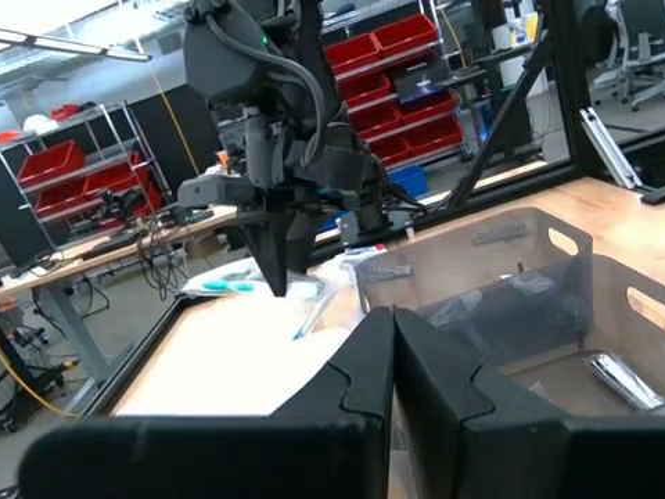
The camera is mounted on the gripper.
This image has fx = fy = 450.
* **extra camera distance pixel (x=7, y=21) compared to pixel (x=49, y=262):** 3.9 feet
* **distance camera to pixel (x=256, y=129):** 1.2 feet
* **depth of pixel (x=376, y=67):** 14.1 feet
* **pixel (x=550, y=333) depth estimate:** 1.1 feet
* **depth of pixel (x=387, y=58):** 14.0 feet
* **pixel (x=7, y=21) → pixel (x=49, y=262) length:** 8.0 feet
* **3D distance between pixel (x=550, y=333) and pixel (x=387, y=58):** 14.4 feet
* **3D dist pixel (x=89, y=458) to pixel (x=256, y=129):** 1.2 feet
